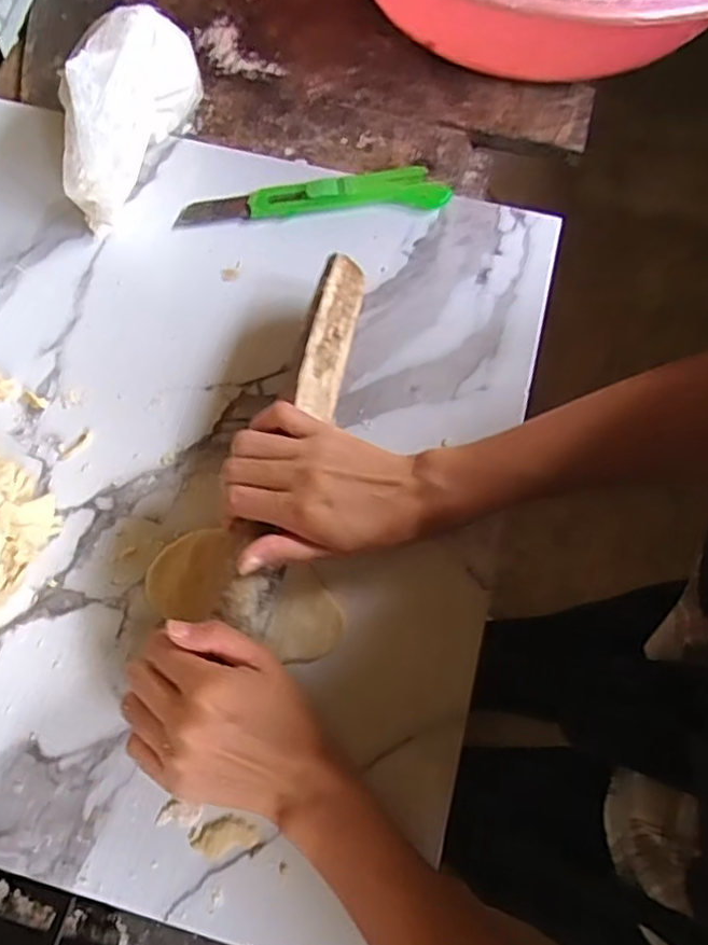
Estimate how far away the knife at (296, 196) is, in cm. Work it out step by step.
Edges: (185, 207), (453, 191)
Actual size parallel to the image plane ≈ 19.4 cm
Size in the image = √((453 − 185)² + (207 − 191)²) = 268 px
Focal length ≈ 690 px
Distance = focal length × actual size ÷ size in the image = 690 × 19.4 ÷ 268 = 49.9 cm
